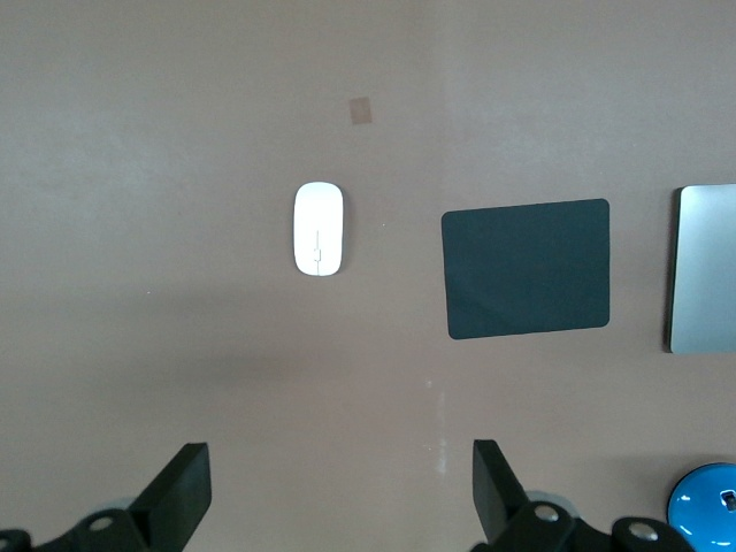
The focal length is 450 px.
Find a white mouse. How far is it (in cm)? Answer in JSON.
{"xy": [317, 206], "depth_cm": 53.6}
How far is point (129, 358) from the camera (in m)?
0.582
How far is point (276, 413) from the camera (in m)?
0.595
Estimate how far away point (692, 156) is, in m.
0.530
